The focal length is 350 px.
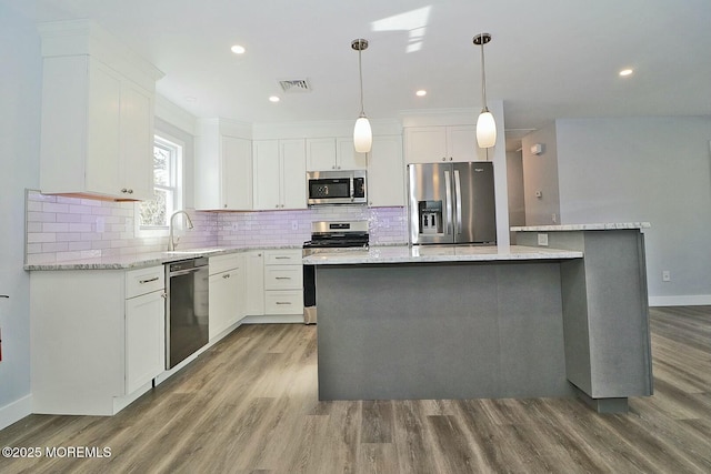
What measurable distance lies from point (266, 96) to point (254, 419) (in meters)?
2.99

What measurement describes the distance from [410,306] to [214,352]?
205 centimetres

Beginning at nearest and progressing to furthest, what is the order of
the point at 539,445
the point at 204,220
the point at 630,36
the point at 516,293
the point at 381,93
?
1. the point at 539,445
2. the point at 516,293
3. the point at 630,36
4. the point at 381,93
5. the point at 204,220

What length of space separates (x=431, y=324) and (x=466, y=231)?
202 centimetres

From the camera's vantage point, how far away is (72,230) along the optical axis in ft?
8.16

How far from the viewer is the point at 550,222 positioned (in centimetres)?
497

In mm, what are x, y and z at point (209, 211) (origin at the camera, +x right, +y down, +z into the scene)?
(-1888, -330, 4465)

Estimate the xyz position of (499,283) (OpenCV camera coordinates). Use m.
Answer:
(0.91, 0.29, 2.18)

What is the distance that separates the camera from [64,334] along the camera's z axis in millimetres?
2096

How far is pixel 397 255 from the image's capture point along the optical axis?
200 centimetres

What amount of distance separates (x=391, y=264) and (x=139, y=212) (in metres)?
2.54

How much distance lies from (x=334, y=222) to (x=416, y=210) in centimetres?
115

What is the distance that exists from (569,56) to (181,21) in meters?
3.02

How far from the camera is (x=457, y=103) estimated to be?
392 cm

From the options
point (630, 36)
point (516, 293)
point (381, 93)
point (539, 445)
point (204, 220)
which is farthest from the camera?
point (204, 220)

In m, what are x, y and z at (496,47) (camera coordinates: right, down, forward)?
(1.11, -1.50, 2.73)

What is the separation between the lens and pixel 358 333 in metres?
2.21

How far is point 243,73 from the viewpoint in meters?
3.07

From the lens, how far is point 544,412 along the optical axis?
1.97m

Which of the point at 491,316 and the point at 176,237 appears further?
the point at 176,237

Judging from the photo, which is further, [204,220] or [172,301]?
[204,220]

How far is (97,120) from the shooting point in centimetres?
236
